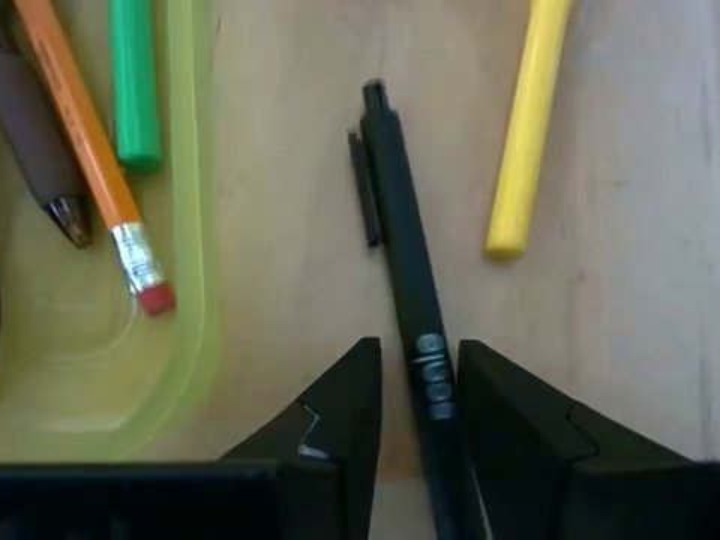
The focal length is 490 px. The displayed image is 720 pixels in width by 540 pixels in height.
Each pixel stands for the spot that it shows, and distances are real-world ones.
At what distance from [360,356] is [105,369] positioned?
56 mm

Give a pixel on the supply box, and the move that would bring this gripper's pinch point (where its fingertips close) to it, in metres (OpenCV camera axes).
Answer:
(200, 300), offset (-0.050, -0.013, 0.002)

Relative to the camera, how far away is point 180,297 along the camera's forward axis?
11.0 cm

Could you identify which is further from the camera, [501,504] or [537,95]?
[537,95]

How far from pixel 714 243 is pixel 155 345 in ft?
0.466

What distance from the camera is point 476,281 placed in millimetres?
118

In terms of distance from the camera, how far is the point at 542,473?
0.208ft

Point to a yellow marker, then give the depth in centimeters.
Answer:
[530,128], 12.3 centimeters

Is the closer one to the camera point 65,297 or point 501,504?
point 501,504

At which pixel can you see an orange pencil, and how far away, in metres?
(89, 135), 0.108 metres

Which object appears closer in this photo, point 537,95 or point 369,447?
point 369,447

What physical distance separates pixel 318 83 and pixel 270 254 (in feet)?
0.158

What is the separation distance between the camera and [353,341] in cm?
11.2

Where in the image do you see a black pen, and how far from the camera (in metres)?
[395,210], 0.114 metres

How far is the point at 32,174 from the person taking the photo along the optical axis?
4.20 inches

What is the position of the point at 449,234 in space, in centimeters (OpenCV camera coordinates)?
(2.2, -0.9, 12.0)

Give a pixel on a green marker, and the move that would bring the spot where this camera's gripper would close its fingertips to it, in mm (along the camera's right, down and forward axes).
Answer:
(132,75), offset (-67, -65, 5)

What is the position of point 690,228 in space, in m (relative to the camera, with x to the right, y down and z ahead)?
(0.088, -0.011, 0.125)

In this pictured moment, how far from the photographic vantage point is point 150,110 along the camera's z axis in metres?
0.114

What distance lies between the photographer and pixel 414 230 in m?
0.112

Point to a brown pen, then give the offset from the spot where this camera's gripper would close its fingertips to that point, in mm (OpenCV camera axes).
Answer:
[27, 135], offset (-86, -49, -2)

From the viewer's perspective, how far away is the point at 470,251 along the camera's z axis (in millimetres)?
119

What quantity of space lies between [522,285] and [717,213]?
60 millimetres
